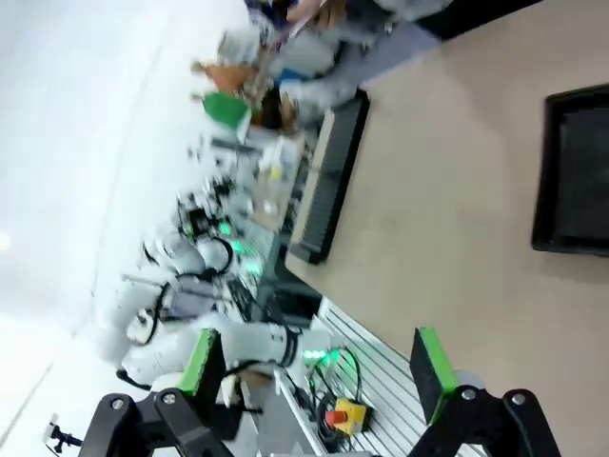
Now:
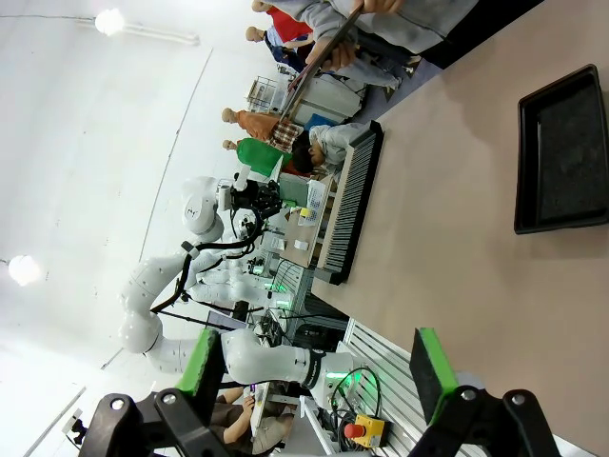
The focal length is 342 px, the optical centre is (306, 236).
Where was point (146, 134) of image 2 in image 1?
[111, 91]
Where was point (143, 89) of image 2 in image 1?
[109, 46]
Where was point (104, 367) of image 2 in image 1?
[74, 334]
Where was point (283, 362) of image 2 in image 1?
[259, 339]
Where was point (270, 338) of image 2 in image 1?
[240, 304]
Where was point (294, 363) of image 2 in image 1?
[270, 340]
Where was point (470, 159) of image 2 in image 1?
[475, 148]
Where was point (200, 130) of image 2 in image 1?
[167, 86]
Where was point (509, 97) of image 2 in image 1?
[523, 85]
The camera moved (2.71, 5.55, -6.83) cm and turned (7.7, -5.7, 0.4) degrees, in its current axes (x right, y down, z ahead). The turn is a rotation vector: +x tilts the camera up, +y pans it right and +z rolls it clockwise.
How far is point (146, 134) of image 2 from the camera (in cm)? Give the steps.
Same point in image 1: (111, 91)
Lens distortion: too large to triangulate
Depth ≈ 509.3 cm
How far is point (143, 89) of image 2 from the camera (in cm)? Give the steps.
Same point in image 1: (109, 46)
Lens distortion: too large to triangulate
Depth ≈ 503.9 cm
